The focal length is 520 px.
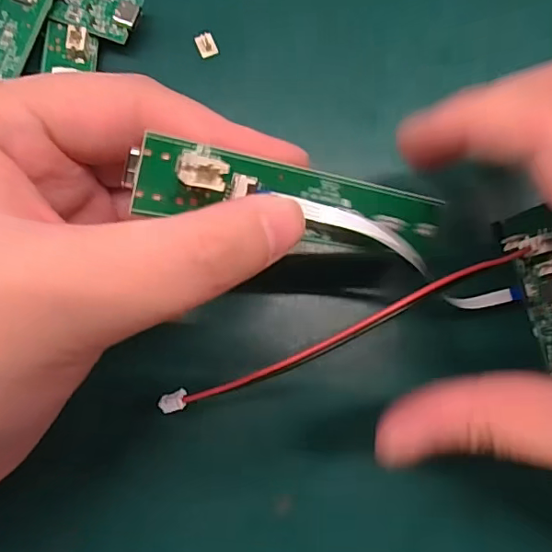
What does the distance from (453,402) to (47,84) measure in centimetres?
11.6

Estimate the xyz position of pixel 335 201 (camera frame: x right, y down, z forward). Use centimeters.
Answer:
(1.5, -1.9, 12.8)

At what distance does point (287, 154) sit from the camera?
0.121 m

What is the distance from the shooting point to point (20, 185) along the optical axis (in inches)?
4.04

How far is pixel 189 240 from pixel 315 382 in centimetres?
9.3

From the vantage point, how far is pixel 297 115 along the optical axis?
184mm

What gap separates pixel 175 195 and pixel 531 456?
100mm

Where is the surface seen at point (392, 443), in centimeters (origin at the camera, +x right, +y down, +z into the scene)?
(2.8, 4.1, 12.6)

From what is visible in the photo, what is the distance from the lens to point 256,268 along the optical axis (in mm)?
109

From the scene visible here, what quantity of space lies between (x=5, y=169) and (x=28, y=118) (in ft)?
0.039

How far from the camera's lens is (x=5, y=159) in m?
0.102

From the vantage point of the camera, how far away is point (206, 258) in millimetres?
97

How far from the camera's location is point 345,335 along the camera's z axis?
146mm

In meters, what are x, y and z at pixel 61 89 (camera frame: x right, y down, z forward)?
(-0.045, -0.039, 0.107)

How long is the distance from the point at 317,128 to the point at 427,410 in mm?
106

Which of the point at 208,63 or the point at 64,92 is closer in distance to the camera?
the point at 64,92

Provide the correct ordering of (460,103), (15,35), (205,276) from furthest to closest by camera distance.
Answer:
1. (15,35)
2. (460,103)
3. (205,276)

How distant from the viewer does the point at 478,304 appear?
0.537ft

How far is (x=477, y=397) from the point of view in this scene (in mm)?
125

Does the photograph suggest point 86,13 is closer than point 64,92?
No

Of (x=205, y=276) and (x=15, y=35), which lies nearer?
(x=205, y=276)

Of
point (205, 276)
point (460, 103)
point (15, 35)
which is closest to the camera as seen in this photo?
point (205, 276)
